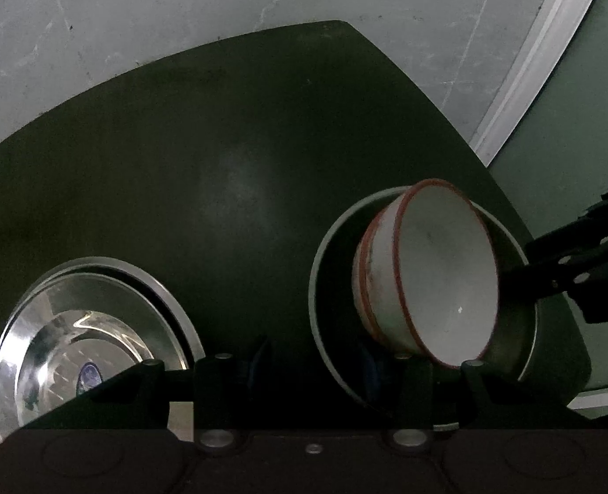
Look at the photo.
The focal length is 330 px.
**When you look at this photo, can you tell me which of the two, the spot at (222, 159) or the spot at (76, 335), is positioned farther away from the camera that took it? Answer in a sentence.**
Between the spot at (222, 159) and the spot at (76, 335), the object deeper in the scene is the spot at (222, 159).

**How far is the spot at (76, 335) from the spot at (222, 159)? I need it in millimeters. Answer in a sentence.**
The spot at (222, 159) lies at a distance from the spot at (76, 335) of about 170 mm.

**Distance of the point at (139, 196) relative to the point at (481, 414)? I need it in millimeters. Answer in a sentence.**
The distance from the point at (481, 414) to the point at (139, 196) is 257 mm.

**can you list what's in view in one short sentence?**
there's a white bowl with a reddish rim sitting in a round dark container, some shiny metal dishware, a dark tabletop, a grey marbled surface and parts of the black gripper.

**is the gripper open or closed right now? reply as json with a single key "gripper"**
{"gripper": "open"}

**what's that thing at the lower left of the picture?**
a shiny metal basin or dish

